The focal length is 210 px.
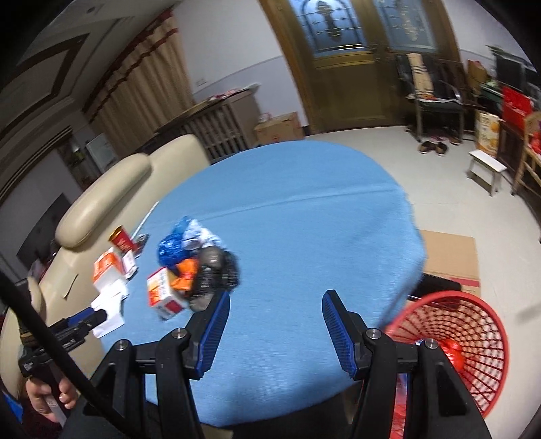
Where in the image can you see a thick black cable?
(51, 341)

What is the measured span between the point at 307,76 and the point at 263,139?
974 millimetres

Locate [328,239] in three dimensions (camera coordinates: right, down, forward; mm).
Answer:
(87, 3, 318)

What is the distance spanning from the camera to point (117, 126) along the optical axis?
2.660 metres

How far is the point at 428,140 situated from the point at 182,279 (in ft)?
7.674

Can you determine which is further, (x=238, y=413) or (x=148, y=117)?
(x=148, y=117)

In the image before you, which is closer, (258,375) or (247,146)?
(258,375)

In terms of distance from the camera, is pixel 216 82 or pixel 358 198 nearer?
pixel 358 198

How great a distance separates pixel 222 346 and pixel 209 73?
2.958m

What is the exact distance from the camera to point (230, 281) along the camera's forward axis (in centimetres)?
30.6

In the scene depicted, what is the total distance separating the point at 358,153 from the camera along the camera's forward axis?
1.617 feet

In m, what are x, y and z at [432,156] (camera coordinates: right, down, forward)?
(1.404, -0.714, 1.331)

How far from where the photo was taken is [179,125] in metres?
1.960

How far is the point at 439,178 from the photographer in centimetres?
113.8

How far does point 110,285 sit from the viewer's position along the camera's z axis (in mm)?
397

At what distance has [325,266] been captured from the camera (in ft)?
0.937

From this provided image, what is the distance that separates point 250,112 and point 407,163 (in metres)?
1.740

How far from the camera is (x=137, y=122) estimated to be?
259.9cm
